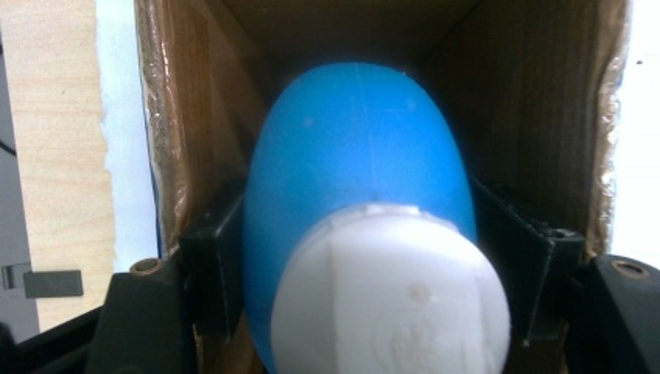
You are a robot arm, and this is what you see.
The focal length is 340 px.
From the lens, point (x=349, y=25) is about 139 millimetres away.
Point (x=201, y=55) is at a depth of 89 millimetres.
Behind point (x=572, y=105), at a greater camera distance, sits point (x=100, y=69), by 157 millimetres.
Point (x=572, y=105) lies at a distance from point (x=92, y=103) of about 297 millimetres.
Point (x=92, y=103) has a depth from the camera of 253 millimetres.
